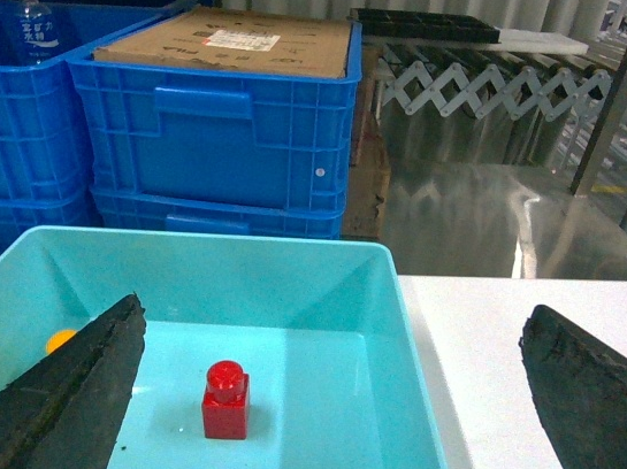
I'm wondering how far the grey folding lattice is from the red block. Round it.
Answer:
133 cm
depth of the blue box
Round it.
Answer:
41 cm
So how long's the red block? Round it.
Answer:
6 cm
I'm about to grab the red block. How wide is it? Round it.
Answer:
3 cm
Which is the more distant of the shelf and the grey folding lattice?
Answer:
the grey folding lattice
